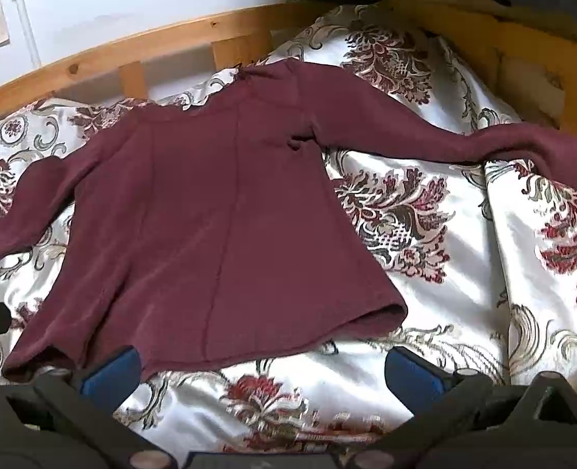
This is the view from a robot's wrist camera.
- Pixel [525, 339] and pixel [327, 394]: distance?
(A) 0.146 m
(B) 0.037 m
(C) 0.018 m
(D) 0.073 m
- (A)
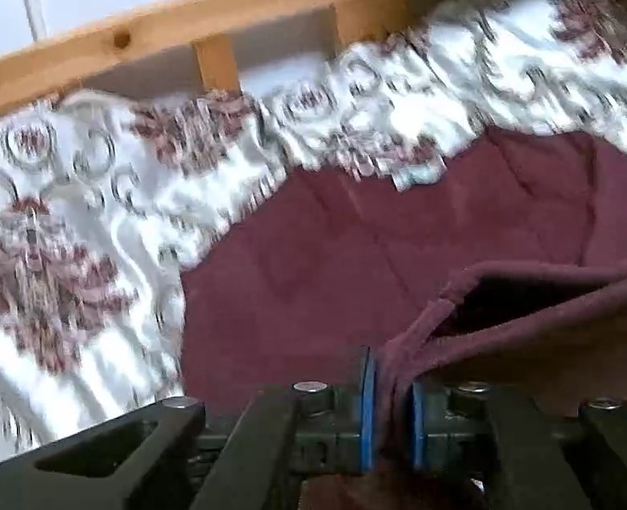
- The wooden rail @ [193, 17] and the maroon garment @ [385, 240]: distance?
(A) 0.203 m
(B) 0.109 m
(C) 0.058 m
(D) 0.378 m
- (D)
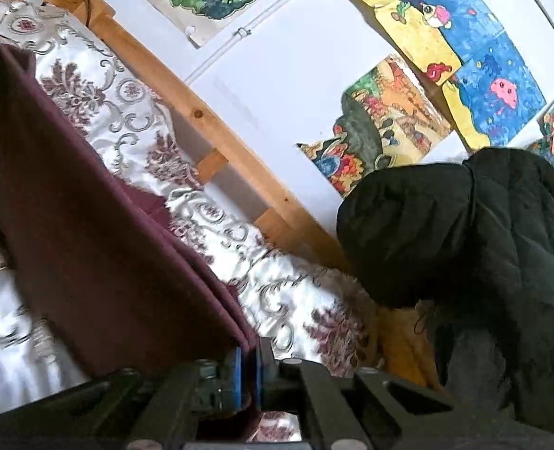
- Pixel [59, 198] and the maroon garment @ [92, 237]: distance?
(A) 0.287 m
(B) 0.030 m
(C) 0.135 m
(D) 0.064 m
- (B)
